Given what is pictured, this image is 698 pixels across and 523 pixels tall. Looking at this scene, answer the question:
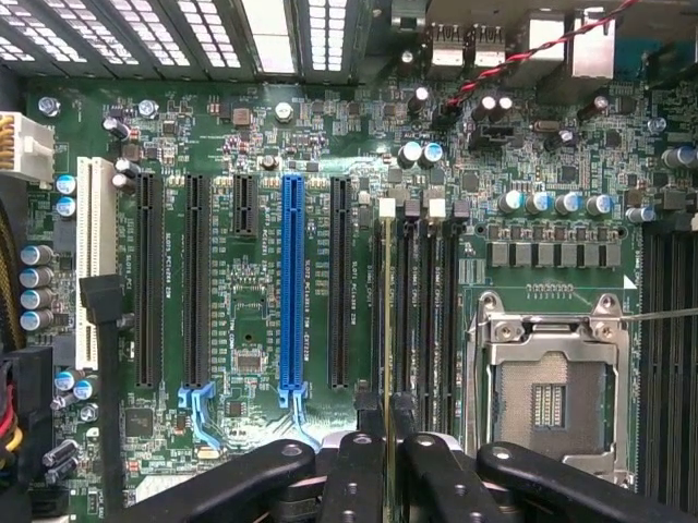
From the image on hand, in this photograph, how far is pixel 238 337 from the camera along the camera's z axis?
0.189 m

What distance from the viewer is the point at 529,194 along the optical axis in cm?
19.5

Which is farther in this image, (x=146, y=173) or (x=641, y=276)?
(x=641, y=276)

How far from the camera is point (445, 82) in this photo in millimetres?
192

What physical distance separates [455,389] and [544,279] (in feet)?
0.212

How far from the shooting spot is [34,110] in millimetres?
184

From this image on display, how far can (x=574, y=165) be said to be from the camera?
19.6 centimetres

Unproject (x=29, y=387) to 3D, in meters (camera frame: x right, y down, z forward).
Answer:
(-0.127, 0.048, 0.169)

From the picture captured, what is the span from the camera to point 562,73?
17.1 centimetres

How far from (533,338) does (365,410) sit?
96 mm

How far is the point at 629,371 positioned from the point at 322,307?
5.73 inches

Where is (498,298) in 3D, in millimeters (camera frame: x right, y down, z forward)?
(68, 14, 193)

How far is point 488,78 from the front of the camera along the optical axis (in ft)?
0.618

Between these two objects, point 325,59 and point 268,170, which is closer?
point 325,59

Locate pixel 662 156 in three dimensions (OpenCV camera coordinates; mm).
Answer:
(147, -51, 198)

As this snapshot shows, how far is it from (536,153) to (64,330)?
0.734ft

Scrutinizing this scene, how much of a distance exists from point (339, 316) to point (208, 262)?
62 millimetres

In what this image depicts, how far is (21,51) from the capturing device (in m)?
0.163

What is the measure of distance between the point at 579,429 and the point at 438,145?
0.470 feet

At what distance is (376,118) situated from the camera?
7.53 inches

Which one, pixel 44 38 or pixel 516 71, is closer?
pixel 44 38
